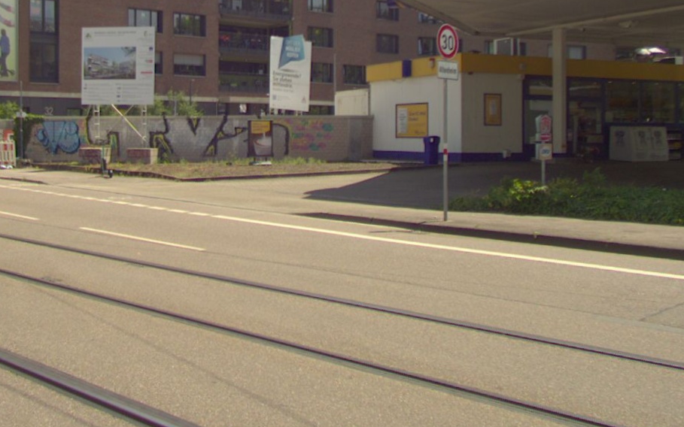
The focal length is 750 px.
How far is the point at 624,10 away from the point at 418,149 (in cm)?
759

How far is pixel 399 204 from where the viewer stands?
16853 millimetres

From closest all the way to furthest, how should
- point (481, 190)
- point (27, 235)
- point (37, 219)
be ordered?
1. point (27, 235)
2. point (37, 219)
3. point (481, 190)

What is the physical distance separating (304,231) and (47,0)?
1699 inches

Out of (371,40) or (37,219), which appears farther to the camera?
(371,40)

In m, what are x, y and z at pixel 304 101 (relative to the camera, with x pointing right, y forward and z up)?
(-2.17, 43.80, 6.27)

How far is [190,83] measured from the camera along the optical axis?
53980 millimetres

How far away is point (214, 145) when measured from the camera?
29.3 meters

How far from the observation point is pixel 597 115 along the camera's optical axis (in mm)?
29795

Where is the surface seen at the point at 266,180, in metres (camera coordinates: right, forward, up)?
(-2.24, 22.19, 0.94)

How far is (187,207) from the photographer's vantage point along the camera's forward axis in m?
15.4

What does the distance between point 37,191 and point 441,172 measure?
11996 mm

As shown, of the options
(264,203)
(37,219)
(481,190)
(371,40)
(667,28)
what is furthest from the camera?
(371,40)

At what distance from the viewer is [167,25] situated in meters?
52.1

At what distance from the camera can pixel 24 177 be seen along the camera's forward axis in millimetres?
23151

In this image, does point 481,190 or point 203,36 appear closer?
point 481,190

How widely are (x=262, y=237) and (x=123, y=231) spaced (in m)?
2.09

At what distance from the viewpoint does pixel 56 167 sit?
27.3 meters

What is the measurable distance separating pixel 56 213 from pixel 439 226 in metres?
6.64

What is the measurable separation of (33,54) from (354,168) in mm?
35027

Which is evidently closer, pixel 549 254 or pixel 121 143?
pixel 549 254

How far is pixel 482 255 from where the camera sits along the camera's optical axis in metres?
10.1

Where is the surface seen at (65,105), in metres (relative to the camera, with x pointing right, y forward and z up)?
(-18.27, 47.34, 6.81)
